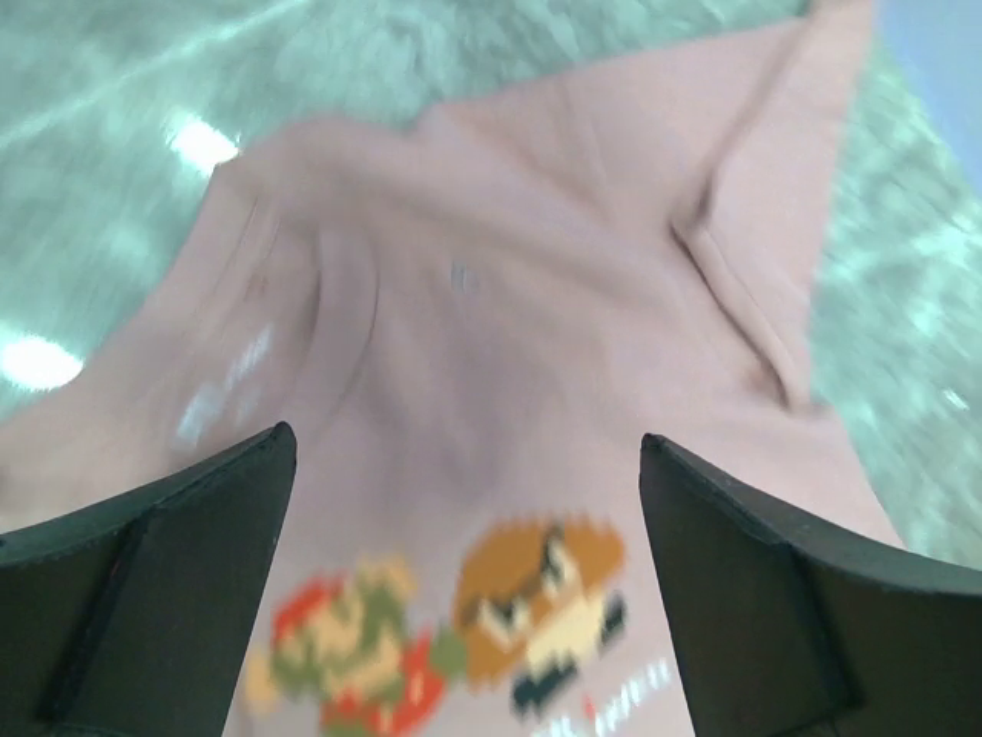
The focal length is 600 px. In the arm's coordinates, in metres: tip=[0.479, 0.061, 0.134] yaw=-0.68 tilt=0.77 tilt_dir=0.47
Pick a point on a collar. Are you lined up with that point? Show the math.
Collar: at (315, 307)
Going straight down, the gripper lands at: (377, 363)
Offset right in the picture ≈ -0.025 m
Offset up in the picture ≈ 0.025 m
Picture right, in the arm's axes = (cos(yaw), sin(yaw)) = (cos(-0.68), sin(-0.68)) = (0.778, -0.629)
Picture up, in the arm's axes = (-sin(yaw), cos(yaw)) = (0.629, 0.778)
Move = offset right · picture right + offset up · picture up = -0.025 · (0.778, -0.629) + 0.025 · (0.629, 0.778) = (-0.004, 0.035) m
New position = tip + move = (0.479, 0.061) + (-0.004, 0.035) = (0.475, 0.096) m
Distance to move = √((-0.004)² + 0.035²) = 0.035 m
Lined up (within 0.02 m)? 0.035 ≥ 0.02, so no
